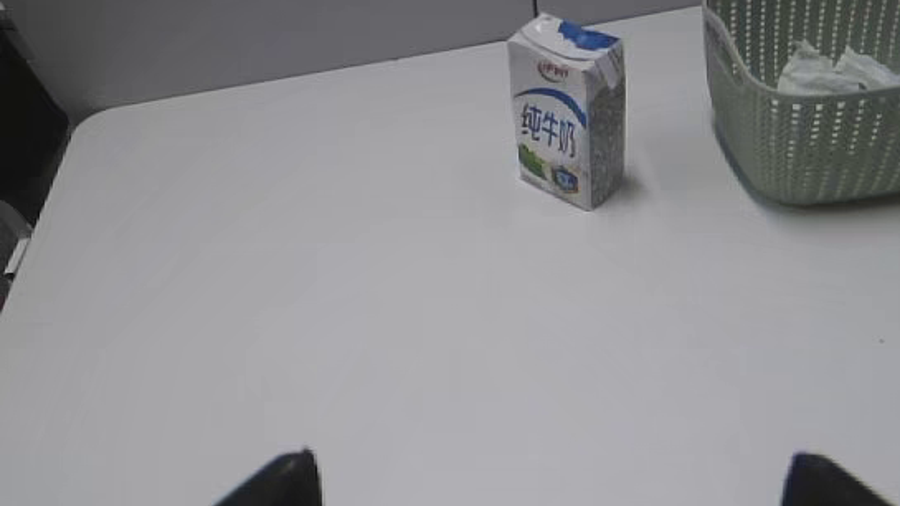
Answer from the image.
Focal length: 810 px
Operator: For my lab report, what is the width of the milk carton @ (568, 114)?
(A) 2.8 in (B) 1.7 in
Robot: A
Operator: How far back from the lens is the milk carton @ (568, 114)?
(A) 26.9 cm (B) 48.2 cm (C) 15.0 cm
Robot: B
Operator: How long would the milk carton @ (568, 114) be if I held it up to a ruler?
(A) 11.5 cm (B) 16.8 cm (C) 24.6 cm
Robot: A
